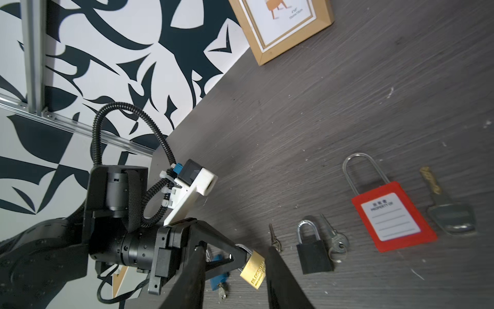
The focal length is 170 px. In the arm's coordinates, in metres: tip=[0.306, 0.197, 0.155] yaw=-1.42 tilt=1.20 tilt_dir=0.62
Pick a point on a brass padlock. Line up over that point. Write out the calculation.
Brass padlock: at (253, 274)
Where the gripper would land: (339, 256)
Error right in the picture ≈ -0.098 m
Error up in the picture ≈ -0.017 m
Picture right, in the arm's axes = (cos(yaw), sin(yaw)) = (cos(-1.42), sin(-1.42)) = (0.150, -0.989)
Picture up, in the arm's axes = (-sin(yaw), cos(yaw)) = (0.989, 0.150)
Move = error right * picture right + error up * picture up = -0.098 * (0.150, -0.989) + (-0.017) * (0.989, 0.150) = (-0.032, 0.094) m
Goal = tip + move = (0.306, 0.197) + (-0.032, 0.094) = (0.274, 0.291) m
Length of the move = sqrt((-0.032)^2 + 0.094^2) = 0.099 m
Lined up to begin with (within 0.02 m)? 0.099 >= 0.02, so no
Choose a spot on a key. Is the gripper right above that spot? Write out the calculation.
Key: at (340, 243)
Where the gripper would land: (339, 256)
Error right in the picture ≈ 0.004 m
Error up in the picture ≈ 0.011 m
Picture right, in the arm's axes = (cos(yaw), sin(yaw)) = (cos(-1.42), sin(-1.42)) = (0.150, -0.989)
Picture up, in the arm's axes = (-sin(yaw), cos(yaw)) = (0.989, 0.150)
Move = error right * picture right + error up * picture up = 0.004 * (0.150, -0.989) + 0.011 * (0.989, 0.150) = (0.011, -0.002) m
Goal = tip + move = (0.306, 0.197) + (0.011, -0.002) = (0.317, 0.195) m
Length of the move = sqrt(0.011^2 + (-0.002)^2) = 0.011 m
Lined up (within 0.02 m)? 0.011 < 0.02, so yes
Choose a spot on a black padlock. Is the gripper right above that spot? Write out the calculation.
Black padlock: at (312, 252)
Where the gripper would land: (339, 256)
Error right in the picture ≈ -0.022 m
Error up in the picture ≈ 0.003 m
Picture right, in the arm's axes = (cos(yaw), sin(yaw)) = (cos(-1.42), sin(-1.42)) = (0.150, -0.989)
Picture up, in the arm's axes = (-sin(yaw), cos(yaw)) = (0.989, 0.150)
Move = error right * picture right + error up * picture up = -0.022 * (0.150, -0.989) + 0.003 * (0.989, 0.150) = (0.000, 0.022) m
Goal = tip + move = (0.306, 0.197) + (0.000, 0.022) = (0.306, 0.219) m
Length of the move = sqrt(0.000^2 + 0.022^2) = 0.022 m
Lined up (within 0.02 m)? 0.022 >= 0.02, so no
